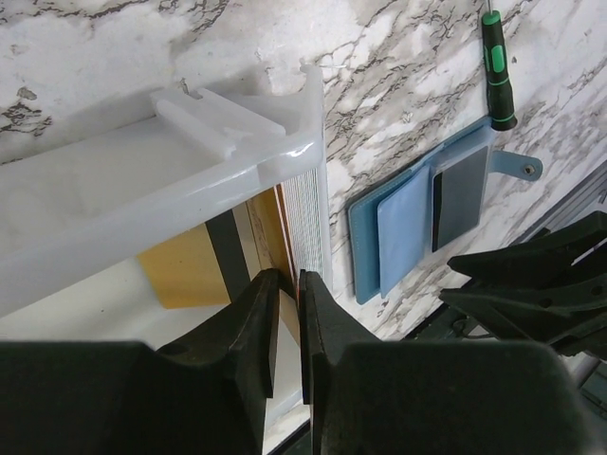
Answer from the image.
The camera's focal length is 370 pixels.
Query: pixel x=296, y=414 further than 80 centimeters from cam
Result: Nope
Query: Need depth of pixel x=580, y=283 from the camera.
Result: 24.9 centimeters
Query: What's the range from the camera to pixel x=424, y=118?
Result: 25.2 centimeters
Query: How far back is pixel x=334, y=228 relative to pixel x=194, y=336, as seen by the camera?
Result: 16.9 centimeters
